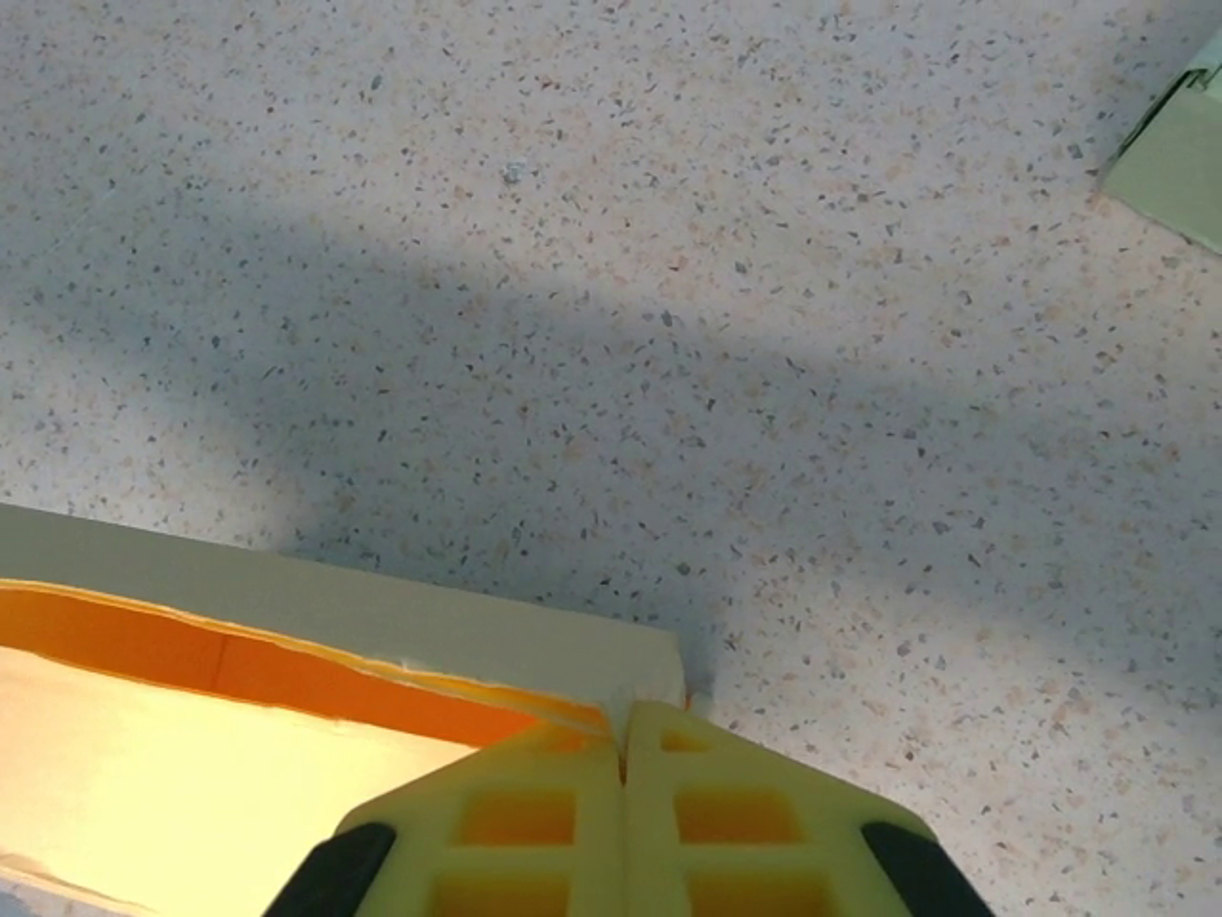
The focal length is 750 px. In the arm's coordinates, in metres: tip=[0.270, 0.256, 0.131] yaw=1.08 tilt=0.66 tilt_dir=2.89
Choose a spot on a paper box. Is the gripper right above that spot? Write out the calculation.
Paper box: at (1165, 172)
Spot straight below the gripper: (700, 664)
Error right in the image ≈ 0.124 m
Error up in the image ≈ 0.123 m
Image right, in the arm's axes = (cos(yaw), sin(yaw)) = (cos(1.08), sin(1.08)) = (0.471, 0.882)
Image up, in the arm's axes = (-sin(yaw), cos(yaw)) = (-0.882, 0.471)
Move = error right * image right + error up * image up = 0.124 * (0.471, 0.882) + 0.123 * (-0.882, 0.471) = (-0.050, 0.167) m
Goal = tip + move = (0.270, 0.256) + (-0.050, 0.167) = (0.220, 0.423) m
Length of the move = sqrt((-0.050)^2 + 0.167^2) = 0.174 m
Lined up (within 0.02 m)? 0.174 >= 0.02, so no
